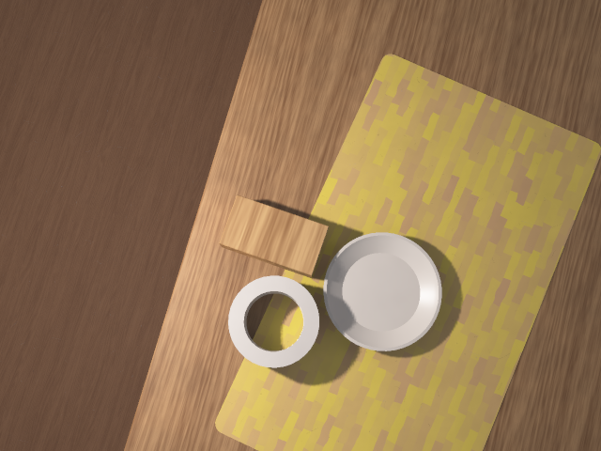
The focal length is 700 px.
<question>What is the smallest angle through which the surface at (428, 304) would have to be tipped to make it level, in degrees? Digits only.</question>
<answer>35</answer>
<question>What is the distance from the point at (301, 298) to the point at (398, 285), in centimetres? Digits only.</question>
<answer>13.8</answer>
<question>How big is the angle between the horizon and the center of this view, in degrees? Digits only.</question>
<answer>81</answer>
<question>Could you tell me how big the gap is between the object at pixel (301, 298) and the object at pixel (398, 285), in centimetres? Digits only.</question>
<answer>1.2</answer>
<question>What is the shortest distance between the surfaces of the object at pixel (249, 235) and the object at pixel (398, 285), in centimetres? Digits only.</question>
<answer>1.6</answer>
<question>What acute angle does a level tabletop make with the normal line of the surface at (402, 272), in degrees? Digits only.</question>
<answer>90</answer>
